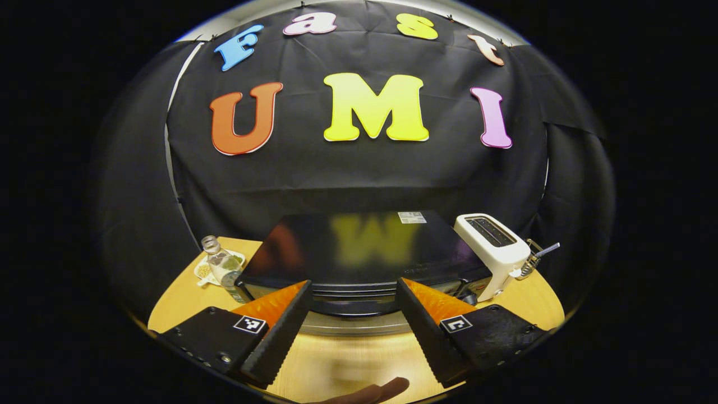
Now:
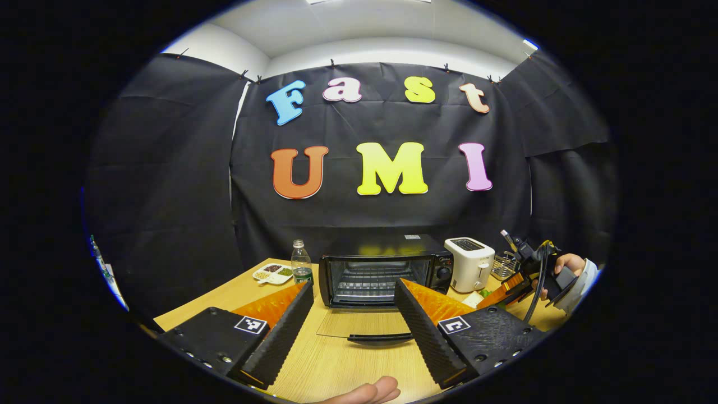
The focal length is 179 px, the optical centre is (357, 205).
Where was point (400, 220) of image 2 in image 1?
[388, 178]
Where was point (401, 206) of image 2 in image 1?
[389, 159]
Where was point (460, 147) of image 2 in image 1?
[472, 90]
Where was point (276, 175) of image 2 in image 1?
[215, 128]
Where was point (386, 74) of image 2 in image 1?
[372, 9]
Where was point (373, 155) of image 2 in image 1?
[349, 88]
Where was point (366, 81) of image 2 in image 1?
[343, 14]
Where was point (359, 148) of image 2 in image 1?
[328, 80]
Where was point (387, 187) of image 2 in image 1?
[369, 130]
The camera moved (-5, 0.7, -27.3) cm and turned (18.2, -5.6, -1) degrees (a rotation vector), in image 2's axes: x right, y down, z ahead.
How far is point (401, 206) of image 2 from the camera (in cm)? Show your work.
In image 1: (389, 159)
Lens distortion: too large to triangulate
Depth by eye ≈ 85.5 cm
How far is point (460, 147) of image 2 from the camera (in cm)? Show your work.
In image 1: (472, 90)
Lens distortion: too large to triangulate
Depth by eye ≈ 82.1 cm
